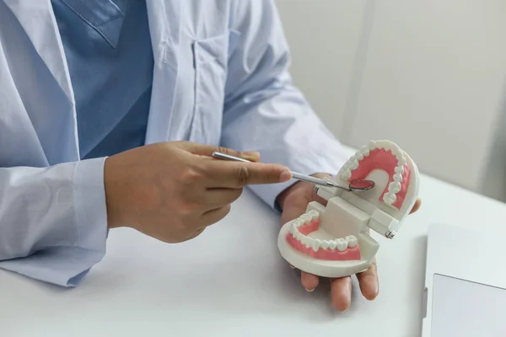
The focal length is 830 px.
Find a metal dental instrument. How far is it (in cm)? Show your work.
Pixel: (309, 179)
Edges: (212, 155), (369, 189)
Apparent span = sqrt((369 - 212)**2 + (189 - 155)**2) = 161 px
Physical span ~ 14.7 cm
Depth = focal length * physical span / apparent span = 830 * 14.7 / 161 = 75.8 cm
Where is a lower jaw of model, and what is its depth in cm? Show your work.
Pixel: (322, 244)
Edges: (290, 227), (359, 257)
Apparent span = sqrt((359 - 290)**2 + (257 - 227)**2) = 75 px
Physical span ~ 6.7 cm
Depth = focal length * physical span / apparent span = 830 * 6.7 / 75 = 74.1 cm
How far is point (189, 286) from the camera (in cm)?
74.0
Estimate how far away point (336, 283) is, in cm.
74.0
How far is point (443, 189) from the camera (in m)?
0.981
